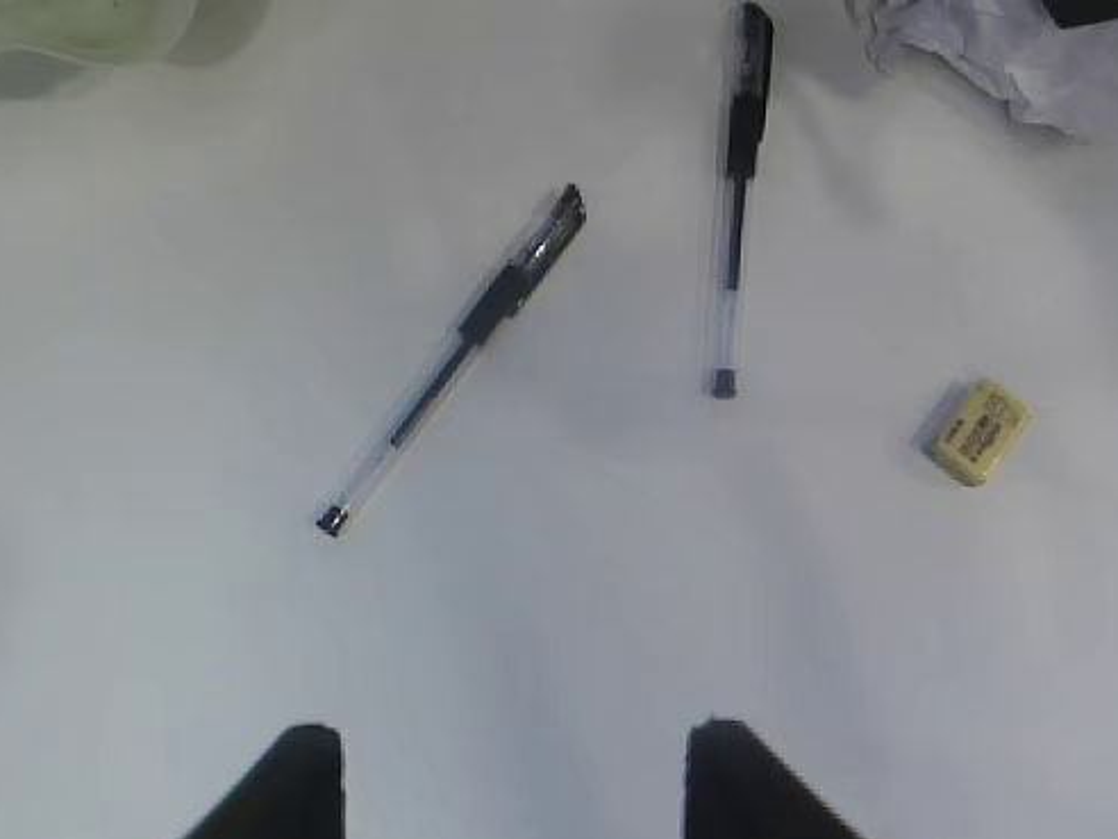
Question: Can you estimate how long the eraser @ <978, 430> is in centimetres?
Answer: Around 3.6 cm, longest side.

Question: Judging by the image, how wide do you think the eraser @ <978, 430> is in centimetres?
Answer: Best guess: 2.3 cm.

